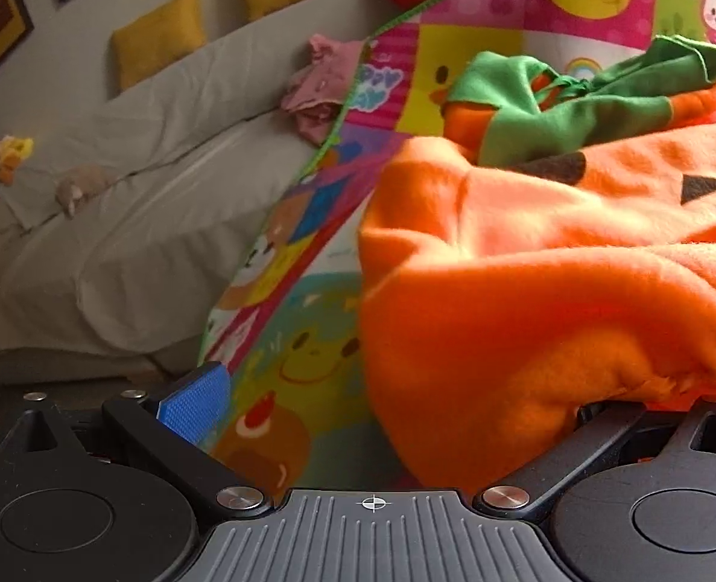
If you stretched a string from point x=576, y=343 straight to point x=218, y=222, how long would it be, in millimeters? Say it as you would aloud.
seven hundred fifty-three millimetres
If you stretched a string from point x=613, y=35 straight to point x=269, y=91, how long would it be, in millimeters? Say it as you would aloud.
nine hundred fifty-nine millimetres
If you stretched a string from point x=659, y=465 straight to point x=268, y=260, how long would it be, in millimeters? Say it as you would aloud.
five hundred sixty-nine millimetres
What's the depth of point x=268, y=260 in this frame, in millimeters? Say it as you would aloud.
five hundred ninety-nine millimetres
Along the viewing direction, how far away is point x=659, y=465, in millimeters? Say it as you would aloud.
sixty-two millimetres
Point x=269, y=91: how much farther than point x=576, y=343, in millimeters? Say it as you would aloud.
one thousand eighty-three millimetres
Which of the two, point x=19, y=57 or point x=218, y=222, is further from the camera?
point x=19, y=57
